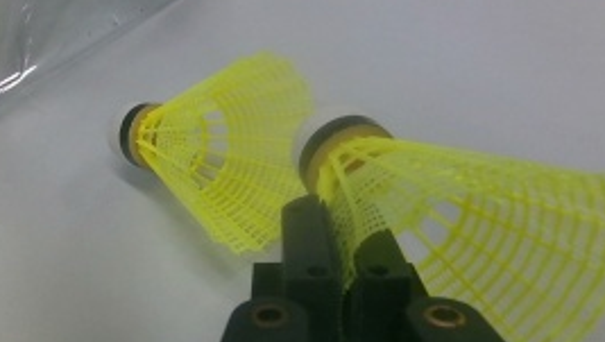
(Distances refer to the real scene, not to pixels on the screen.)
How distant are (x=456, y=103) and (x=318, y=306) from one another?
164 millimetres

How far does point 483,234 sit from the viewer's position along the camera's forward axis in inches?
5.07

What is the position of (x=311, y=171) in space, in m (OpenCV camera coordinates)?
(0.002, 0.000, 0.126)

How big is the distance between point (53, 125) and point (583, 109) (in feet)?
0.769

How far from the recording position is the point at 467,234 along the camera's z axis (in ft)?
0.440

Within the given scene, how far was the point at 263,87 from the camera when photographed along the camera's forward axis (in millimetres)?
176

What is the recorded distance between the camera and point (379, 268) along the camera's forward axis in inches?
3.13

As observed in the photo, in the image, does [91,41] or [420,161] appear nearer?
[420,161]

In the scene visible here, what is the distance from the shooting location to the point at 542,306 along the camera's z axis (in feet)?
0.416

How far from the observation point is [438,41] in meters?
0.248

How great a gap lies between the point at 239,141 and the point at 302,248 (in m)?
0.111

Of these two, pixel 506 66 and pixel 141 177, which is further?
pixel 506 66

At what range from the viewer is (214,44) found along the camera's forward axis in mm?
261

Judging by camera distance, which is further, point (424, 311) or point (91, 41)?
point (91, 41)

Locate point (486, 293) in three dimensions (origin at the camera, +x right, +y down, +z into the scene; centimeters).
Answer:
(4.9, 3.3, 13.1)

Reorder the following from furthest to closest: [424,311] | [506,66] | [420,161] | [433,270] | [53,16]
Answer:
[53,16] > [506,66] > [433,270] > [420,161] > [424,311]

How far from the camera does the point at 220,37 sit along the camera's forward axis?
265mm

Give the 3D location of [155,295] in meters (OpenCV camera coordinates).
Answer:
(-0.051, 0.043, 0.167)

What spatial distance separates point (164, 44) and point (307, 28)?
76 millimetres

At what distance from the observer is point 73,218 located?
19.1 cm

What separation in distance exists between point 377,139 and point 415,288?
0.048 metres

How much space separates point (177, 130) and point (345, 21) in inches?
5.14

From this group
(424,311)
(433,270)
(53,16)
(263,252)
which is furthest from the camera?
(53,16)
